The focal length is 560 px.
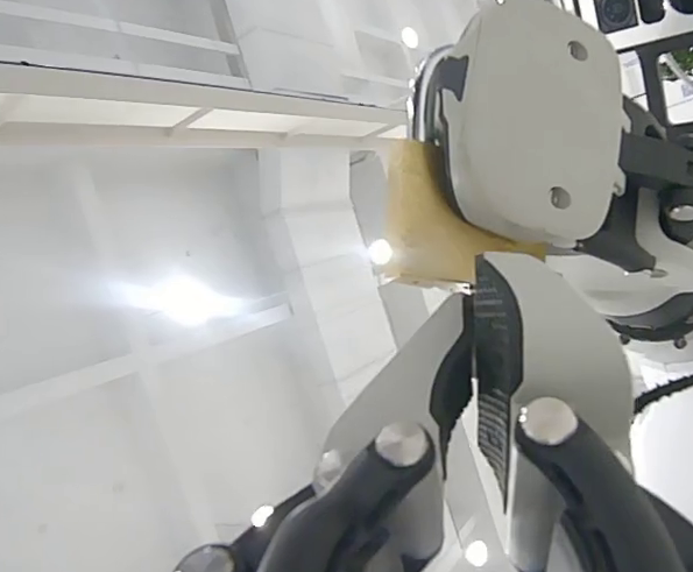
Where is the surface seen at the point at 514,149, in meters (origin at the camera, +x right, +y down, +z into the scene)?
(0.040, -0.034, 0.128)

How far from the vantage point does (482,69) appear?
5.08 inches

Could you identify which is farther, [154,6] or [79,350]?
[154,6]

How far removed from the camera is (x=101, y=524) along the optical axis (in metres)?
3.278

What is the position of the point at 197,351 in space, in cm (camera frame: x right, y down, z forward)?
(-90.7, 37.7, 363.5)

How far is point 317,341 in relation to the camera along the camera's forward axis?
400.8 cm

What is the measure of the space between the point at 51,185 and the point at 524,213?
369.8 cm

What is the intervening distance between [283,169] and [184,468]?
2.052m

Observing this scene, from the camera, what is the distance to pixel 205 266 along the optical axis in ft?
12.378

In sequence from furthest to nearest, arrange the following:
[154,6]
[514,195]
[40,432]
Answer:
[154,6], [40,432], [514,195]

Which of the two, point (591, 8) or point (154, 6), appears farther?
point (154, 6)

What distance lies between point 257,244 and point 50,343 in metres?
1.403

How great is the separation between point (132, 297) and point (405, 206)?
356.9 cm

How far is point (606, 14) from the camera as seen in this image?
0.655 ft

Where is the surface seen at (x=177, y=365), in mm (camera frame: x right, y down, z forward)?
(-998, 450, 3536)

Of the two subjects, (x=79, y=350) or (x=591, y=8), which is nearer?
(x=591, y=8)

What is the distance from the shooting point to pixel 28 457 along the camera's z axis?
3132mm

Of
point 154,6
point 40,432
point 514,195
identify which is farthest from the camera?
point 154,6

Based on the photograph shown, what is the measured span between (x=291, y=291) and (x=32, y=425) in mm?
1709

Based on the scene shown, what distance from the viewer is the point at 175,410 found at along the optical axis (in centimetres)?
348.4

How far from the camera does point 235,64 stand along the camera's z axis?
168.50 inches

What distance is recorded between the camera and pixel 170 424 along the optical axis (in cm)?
346.7

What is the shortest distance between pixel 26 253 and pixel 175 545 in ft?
6.150
